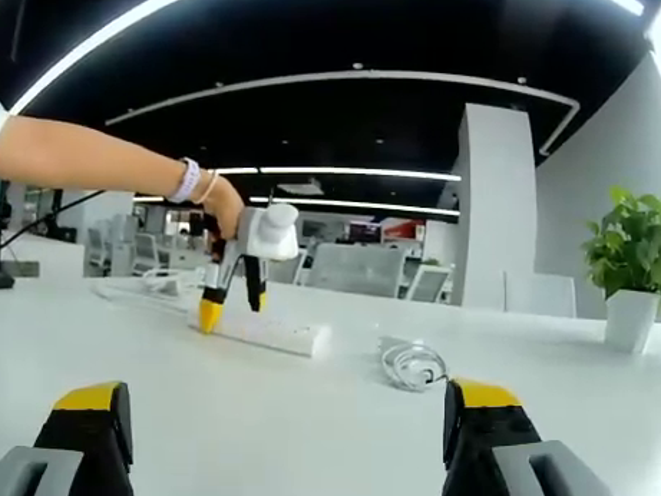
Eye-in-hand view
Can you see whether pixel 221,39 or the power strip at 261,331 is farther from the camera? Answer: pixel 221,39
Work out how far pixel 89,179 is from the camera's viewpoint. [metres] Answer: 0.27m
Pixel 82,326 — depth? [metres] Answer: 0.30m
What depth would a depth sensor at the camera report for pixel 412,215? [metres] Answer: 5.29m
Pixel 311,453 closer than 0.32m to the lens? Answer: yes
